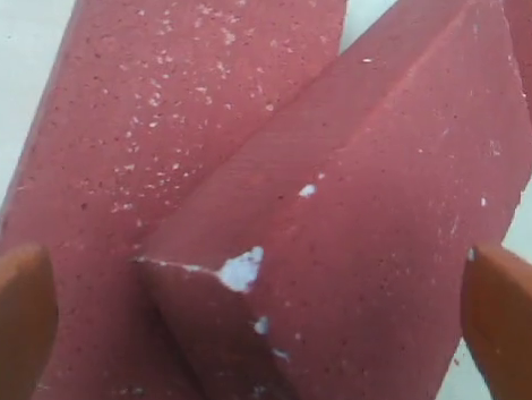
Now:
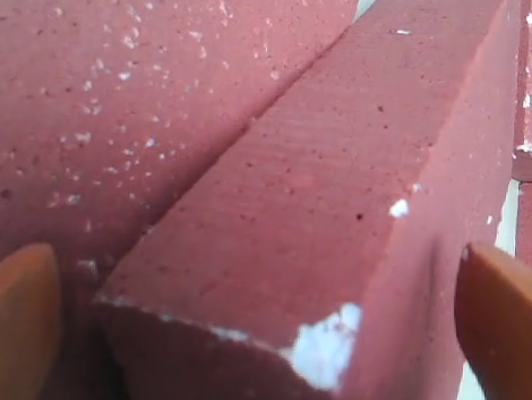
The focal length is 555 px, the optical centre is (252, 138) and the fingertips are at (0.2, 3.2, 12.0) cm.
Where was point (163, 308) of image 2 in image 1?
[162, 258]
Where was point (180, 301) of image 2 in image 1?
[171, 254]
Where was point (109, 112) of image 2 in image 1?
[145, 149]
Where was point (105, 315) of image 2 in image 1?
[137, 268]
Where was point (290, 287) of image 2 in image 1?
[229, 241]
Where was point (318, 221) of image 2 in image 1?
[256, 203]
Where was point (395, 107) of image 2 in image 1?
[335, 121]
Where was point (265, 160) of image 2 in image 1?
[239, 169]
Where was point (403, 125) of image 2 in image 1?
[333, 134]
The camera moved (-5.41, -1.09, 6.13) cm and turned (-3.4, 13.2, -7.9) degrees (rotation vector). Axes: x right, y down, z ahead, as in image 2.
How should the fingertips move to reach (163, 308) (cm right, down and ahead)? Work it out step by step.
In image 1: (162, 258)
Lens distortion: small
Corrected for the turn = (162, 258) rotated by (3.4, -13.2, 7.9) degrees = (10, 208)
Disparity in x = 10 - 163 = -153 px
Pixels from centre = 10 - 252 = -242 px
Depth = (focal length * move right - pixels from centre * move ahead) / disparity = (555 * (-5.41) - (-242) * 6.13) / (-153) = (-3002.55 - (-1483.46)) / (-153) = -1519.09 / (-153) = 9.9 cm
Right of the camera = (x - centre x) * depth / focal length = (163 - 252) * 9.9 / 555 = -1.6 cm
Down from the camera = (y - centre y) * depth / focal length = (308 - 138) * 9.9 / 555 = 3.0 cm
Offset = (right, down, depth) - fingertips = (-1.6, 3.0, 9.9) - (0.2, 3.2, 12.0) = (-1.8, -0.2, -2.1) cm
Between the fingers? yes
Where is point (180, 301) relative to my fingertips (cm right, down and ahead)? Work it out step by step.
In image 1: (171, 254)
Lens distortion: small
Corrected for the turn = (171, 254) rotated by (3.4, -13.2, 7.9) degrees = (21, 204)
Disparity in x = 21 - 180 = -159 px
Pixels from centre = 21 - 252 = -231 px
Depth = (focal length * move right - pixels from centre * move ahead) / disparity = (555 * (-5.41) - (-231) * 6.13) / (-159) = (-3002.55 - (-1416.03)) / (-159) = -1586.52 / (-159) = 10.0 cm
Right of the camera = (x - centre x) * depth / focal length = (180 - 252) * 10.0 / 555 = -1.3 cm
Down from the camera = (y - centre y) * depth / focal length = (301 - 138) * 10.0 / 555 = 2.9 cm
Offset = (right, down, depth) - fingertips = (-1.3, 2.9, 10.0) - (0.2, 3.2, 12.0) = (-1.5, -0.3, -2.0) cm
Between the fingers? yes
